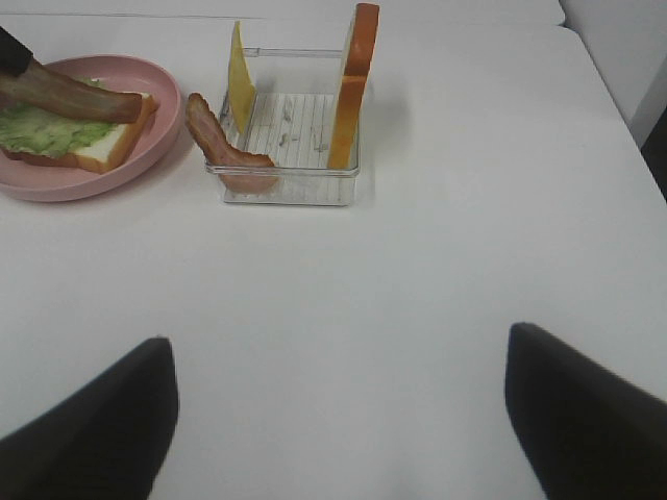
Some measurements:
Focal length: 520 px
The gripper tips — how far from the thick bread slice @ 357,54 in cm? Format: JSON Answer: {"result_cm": 35.0}
